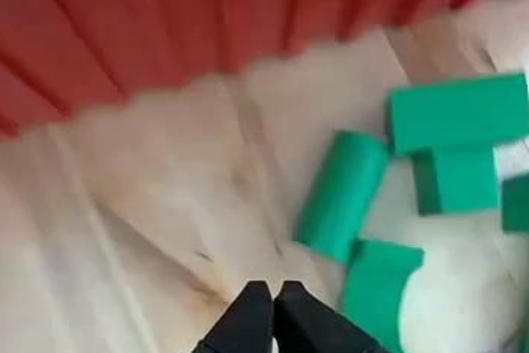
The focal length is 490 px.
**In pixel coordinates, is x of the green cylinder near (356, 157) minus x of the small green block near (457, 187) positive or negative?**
negative

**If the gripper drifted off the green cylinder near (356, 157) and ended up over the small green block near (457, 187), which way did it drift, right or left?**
right

